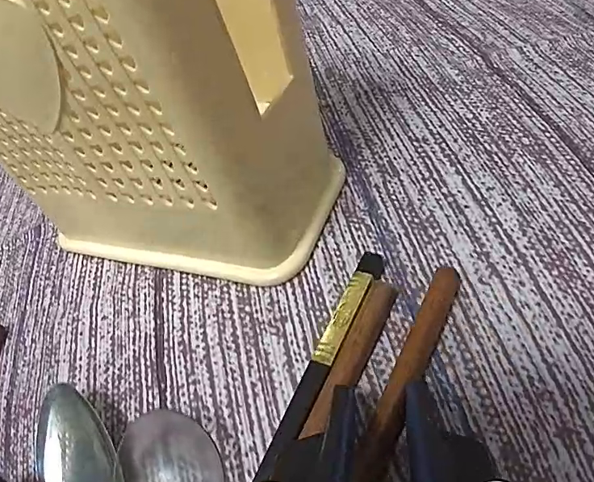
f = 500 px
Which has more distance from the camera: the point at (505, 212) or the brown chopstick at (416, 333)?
point at (505, 212)
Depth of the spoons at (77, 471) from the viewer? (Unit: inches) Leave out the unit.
4.9
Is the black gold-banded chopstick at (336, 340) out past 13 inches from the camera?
nope
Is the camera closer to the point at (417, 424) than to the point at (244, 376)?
yep
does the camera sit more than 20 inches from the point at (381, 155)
nope
